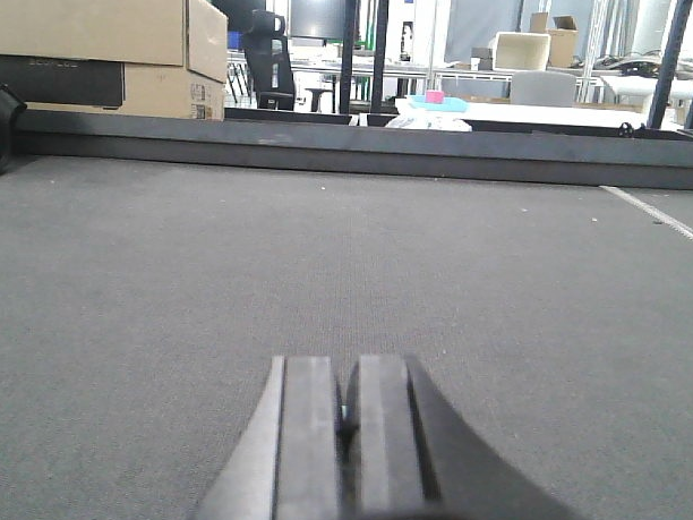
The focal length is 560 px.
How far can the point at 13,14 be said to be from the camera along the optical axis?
3.034 feet

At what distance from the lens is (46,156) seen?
3.277 ft

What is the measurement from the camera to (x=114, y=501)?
27.6cm

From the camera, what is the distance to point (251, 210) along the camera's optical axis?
740 millimetres

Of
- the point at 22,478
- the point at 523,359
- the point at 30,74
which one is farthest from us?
the point at 30,74

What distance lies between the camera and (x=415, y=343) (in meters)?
0.436

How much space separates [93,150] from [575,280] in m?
0.832

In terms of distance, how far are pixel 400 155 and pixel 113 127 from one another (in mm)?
501

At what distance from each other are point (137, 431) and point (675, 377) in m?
0.365

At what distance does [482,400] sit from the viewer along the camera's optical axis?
0.373m

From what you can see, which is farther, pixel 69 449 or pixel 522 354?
pixel 522 354

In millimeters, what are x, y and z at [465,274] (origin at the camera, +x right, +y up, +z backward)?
(121, -15, -569)

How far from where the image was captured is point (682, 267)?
2.003ft

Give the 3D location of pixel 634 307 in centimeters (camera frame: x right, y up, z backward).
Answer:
(26.0, -4.3, -51.3)

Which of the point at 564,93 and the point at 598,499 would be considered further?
the point at 564,93

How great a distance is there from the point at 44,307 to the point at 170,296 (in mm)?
96

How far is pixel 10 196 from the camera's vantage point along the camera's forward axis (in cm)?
75.3
